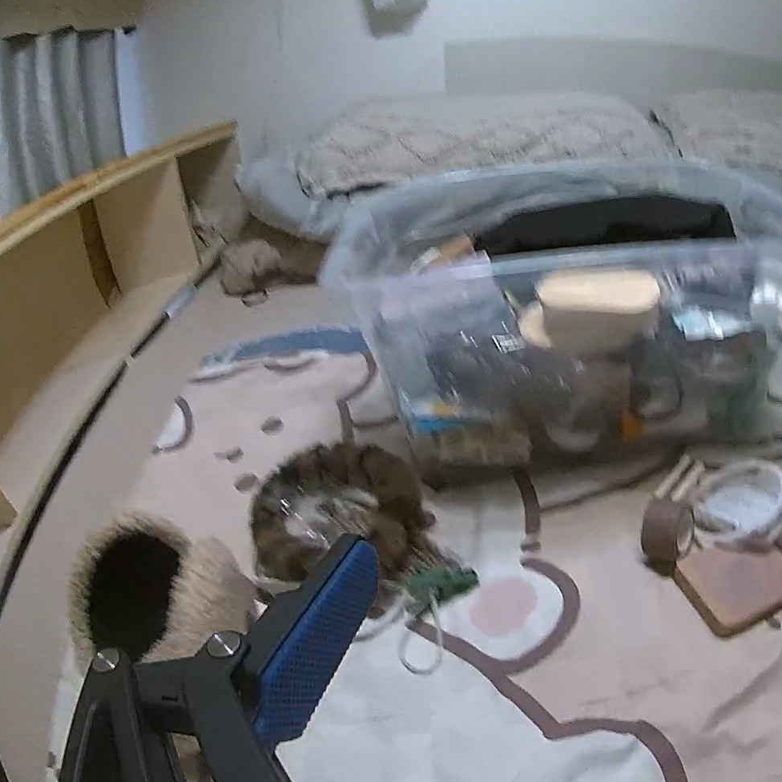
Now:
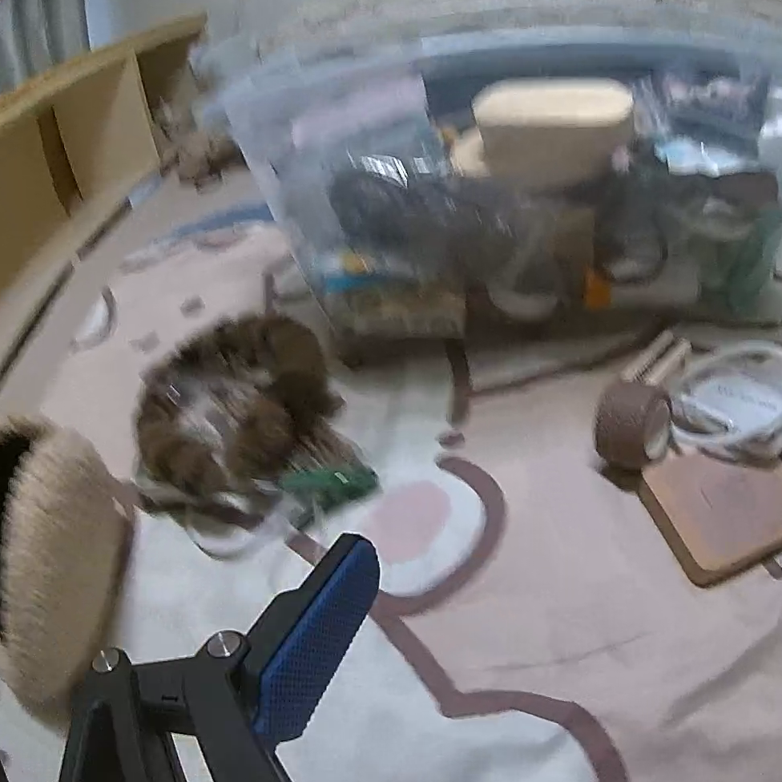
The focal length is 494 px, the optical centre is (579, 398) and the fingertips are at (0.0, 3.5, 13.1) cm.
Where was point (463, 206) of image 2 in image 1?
[535, 371]
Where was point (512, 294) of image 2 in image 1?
[565, 432]
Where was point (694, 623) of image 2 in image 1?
[720, 662]
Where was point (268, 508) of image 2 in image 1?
[389, 601]
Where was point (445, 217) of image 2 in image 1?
[519, 378]
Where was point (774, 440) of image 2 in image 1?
[769, 533]
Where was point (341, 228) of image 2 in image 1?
[435, 383]
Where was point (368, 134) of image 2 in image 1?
[457, 311]
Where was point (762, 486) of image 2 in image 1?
[762, 566]
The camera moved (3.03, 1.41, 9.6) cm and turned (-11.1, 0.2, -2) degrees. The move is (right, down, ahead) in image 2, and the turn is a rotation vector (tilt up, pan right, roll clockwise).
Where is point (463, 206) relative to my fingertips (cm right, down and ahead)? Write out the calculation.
Same point in image 1: (535, 371)
Lens distortion: too large to triangulate
Estimated depth ~ 24.5 cm
Right of the camera ~ -6.2 cm
Down from the camera ~ -10.3 cm
From the fingertips = (right, down, depth) - fingertips = (-6.2, -10.3, 24.5) - (0.0, 3.5, 13.1) = (-6.2, -13.8, 11.4) cm
Between the fingers? no
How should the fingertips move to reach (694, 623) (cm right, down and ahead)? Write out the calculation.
Same point in image 1: (720, 662)
Lens distortion: too large to triangulate
Estimated depth ~ 19.0 cm
Right of the camera ~ 4.9 cm
Down from the camera ~ 9.6 cm
From the fingertips = (right, down, depth) - fingertips = (4.9, 9.6, 19.0) - (0.0, 3.5, 13.1) = (4.9, 6.1, 5.9) cm
Between the fingers? no
